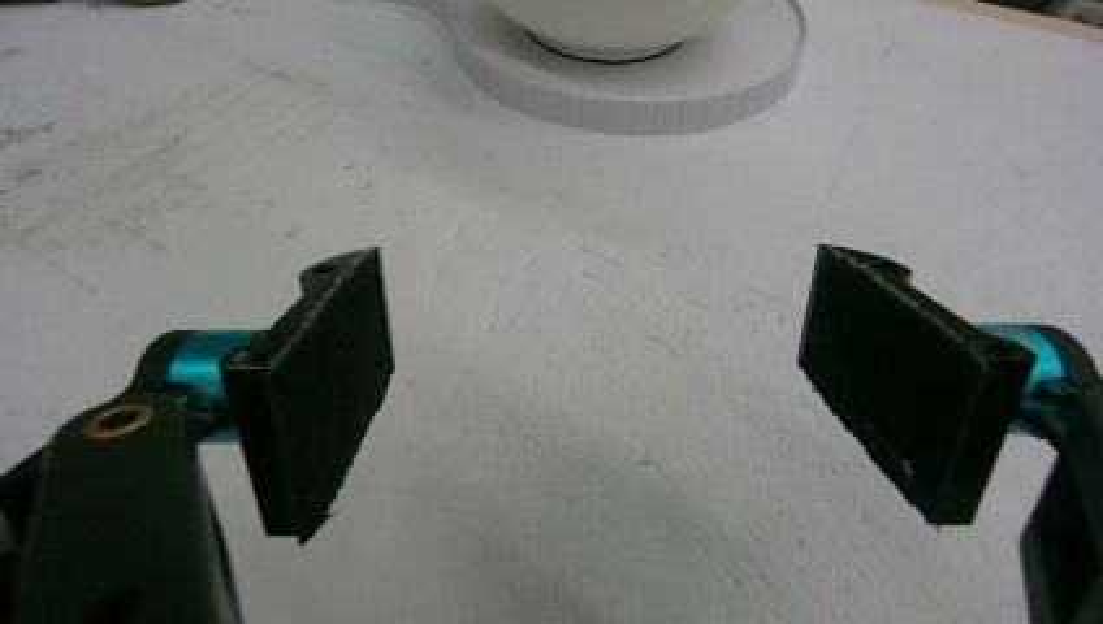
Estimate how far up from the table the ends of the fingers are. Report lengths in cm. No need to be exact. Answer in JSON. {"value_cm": 4}
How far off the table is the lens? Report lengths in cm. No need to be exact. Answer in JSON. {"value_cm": 13}
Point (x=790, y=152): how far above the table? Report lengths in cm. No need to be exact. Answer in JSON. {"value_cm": 0}
